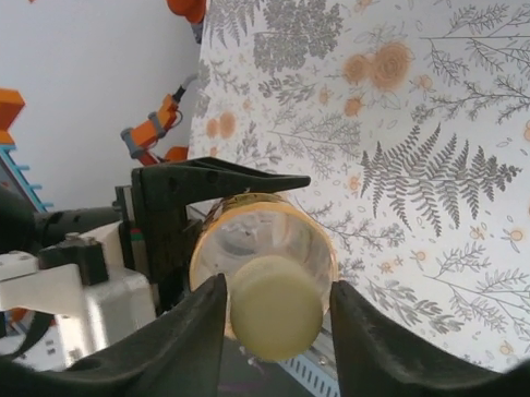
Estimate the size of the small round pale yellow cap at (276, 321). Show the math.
Actual span ≈ 3.4 cm
Edge pixels: (276, 255), (276, 360)
Apparent span = 360 − 255 = 105 px
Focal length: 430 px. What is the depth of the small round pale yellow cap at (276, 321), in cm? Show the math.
Distance = focal length × actual span ÷ apparent span = 430 × 3.4 ÷ 105 = 13.9 cm
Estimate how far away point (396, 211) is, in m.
0.426
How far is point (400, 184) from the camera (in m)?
0.421
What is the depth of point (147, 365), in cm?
7.2
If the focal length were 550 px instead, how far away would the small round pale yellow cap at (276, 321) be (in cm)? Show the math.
Distance = focal length × actual span ÷ apparent span = 550 × 3.4 ÷ 105 = 17.8 cm
